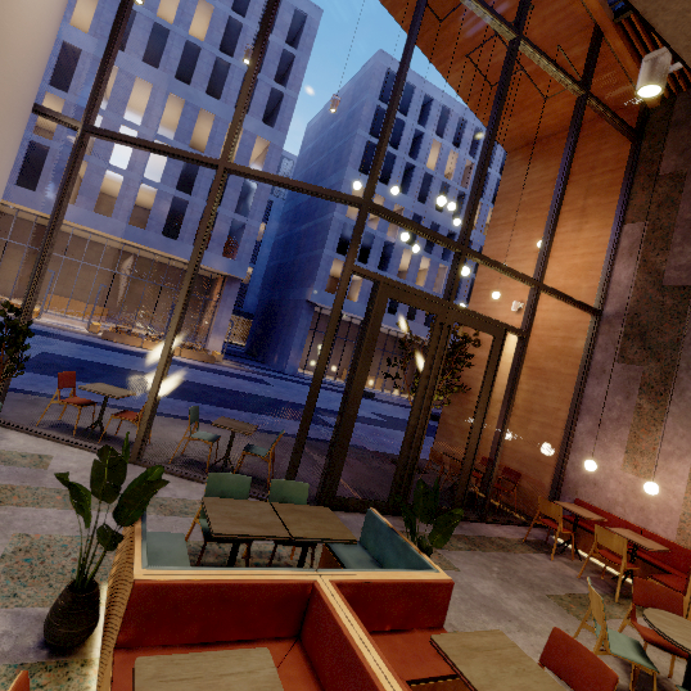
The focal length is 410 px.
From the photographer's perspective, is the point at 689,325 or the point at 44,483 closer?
the point at 44,483

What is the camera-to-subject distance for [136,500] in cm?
279

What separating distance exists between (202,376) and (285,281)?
67.5 feet

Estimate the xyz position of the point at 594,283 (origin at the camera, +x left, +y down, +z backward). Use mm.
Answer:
(-5488, -1410, -9157)

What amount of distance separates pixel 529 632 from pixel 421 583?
88.7 inches

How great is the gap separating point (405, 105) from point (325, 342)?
38.1m

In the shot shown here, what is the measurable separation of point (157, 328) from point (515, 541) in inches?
1294

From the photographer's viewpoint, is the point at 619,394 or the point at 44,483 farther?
the point at 619,394

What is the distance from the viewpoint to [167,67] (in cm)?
2523

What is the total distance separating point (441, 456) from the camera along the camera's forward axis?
893 cm

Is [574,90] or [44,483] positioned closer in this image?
[44,483]

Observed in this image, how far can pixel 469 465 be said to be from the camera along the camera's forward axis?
7.59 meters

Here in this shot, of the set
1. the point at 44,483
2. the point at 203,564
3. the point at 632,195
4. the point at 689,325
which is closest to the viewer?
the point at 203,564

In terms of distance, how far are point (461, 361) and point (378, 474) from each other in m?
3.30

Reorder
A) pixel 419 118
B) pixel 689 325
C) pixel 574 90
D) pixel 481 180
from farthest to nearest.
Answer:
pixel 419 118 > pixel 574 90 > pixel 689 325 > pixel 481 180

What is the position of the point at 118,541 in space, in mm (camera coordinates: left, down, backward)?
(1457, 1246, -2676)

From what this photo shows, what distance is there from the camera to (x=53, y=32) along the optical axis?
16.0ft

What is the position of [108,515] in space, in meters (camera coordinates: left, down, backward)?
(2.54, 1.80, -4.45)

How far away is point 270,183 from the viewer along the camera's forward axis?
20.1 ft

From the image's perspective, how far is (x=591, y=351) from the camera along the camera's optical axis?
8.83 metres

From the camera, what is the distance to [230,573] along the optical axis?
2.68m

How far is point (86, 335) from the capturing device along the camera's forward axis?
21.7 meters

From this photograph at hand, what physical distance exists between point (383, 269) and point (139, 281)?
20.2 metres
